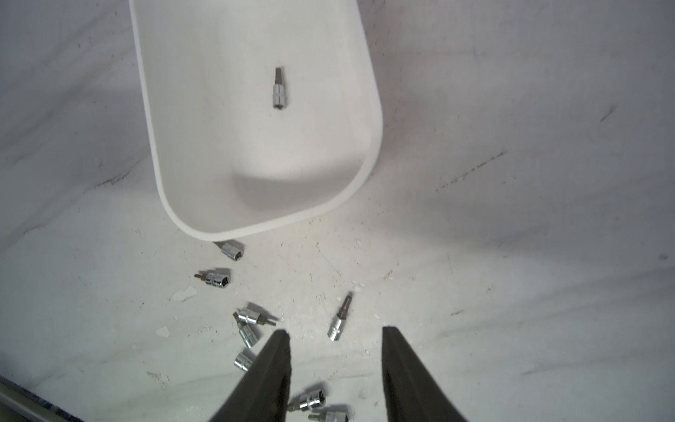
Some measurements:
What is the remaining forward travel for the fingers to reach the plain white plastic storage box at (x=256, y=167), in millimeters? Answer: Around 151 mm
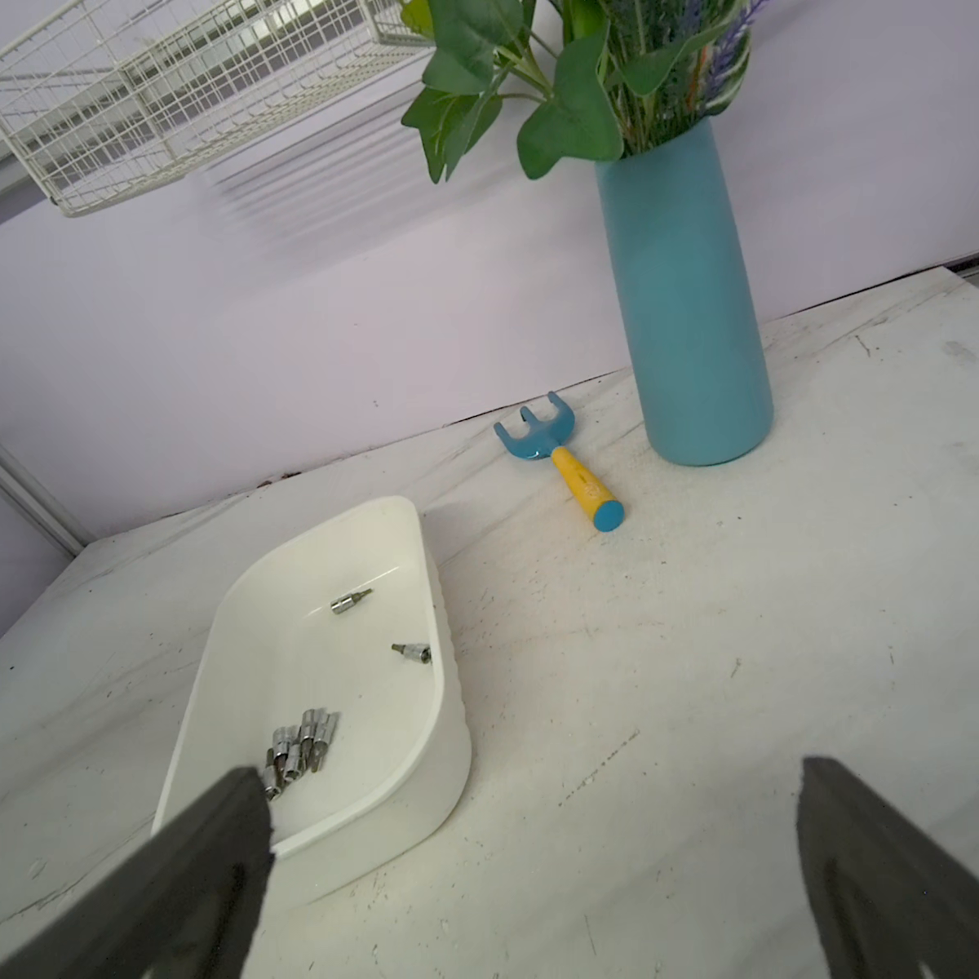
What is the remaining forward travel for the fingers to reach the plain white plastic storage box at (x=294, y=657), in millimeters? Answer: Around 267 mm
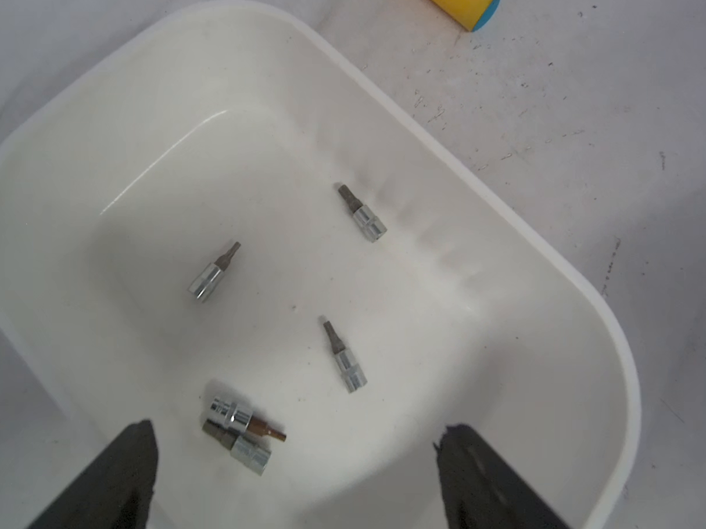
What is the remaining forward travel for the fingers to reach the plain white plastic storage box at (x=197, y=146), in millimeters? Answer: Around 157 mm
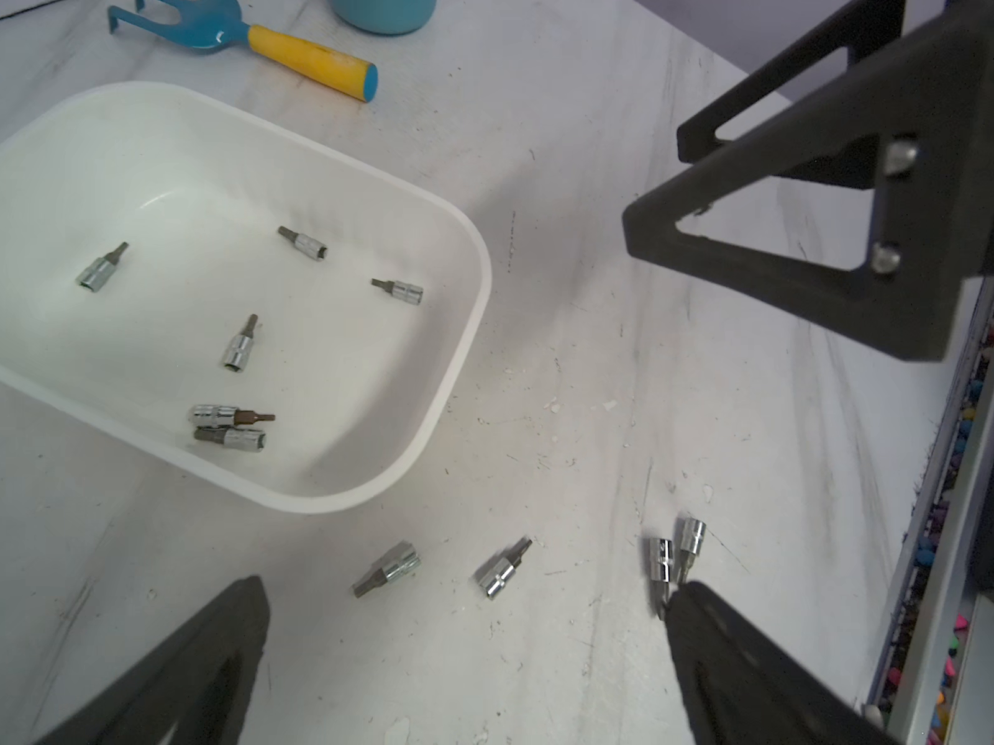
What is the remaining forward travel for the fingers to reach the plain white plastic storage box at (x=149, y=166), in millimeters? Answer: Around 221 mm
